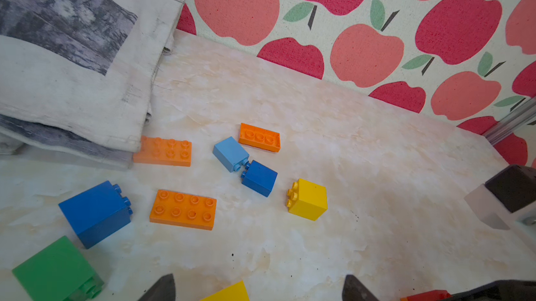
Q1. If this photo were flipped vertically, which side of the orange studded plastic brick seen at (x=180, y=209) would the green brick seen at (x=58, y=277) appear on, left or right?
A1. left

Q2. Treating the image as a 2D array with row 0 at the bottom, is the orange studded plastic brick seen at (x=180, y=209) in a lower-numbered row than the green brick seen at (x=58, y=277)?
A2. no

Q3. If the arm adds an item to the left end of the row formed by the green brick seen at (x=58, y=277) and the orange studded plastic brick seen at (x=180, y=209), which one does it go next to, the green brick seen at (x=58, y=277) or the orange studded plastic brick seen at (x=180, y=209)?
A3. the green brick

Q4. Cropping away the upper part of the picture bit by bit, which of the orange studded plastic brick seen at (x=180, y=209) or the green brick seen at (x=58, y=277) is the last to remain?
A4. the green brick

